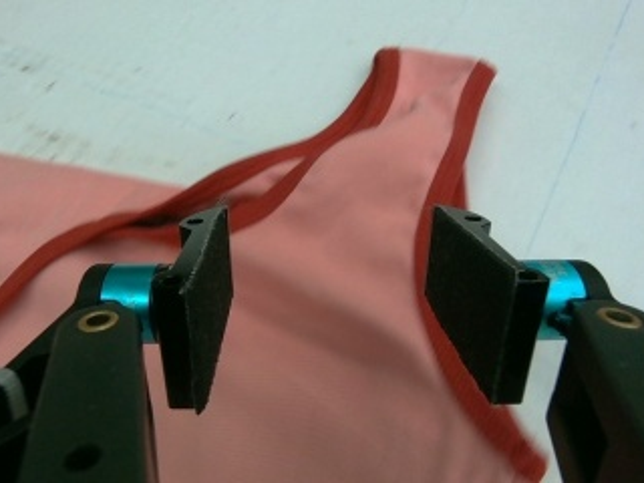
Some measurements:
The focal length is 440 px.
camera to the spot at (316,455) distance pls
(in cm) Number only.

14.3

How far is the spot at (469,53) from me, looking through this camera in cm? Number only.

22.0

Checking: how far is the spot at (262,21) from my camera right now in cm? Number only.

25.3

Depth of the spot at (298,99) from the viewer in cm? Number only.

21.9

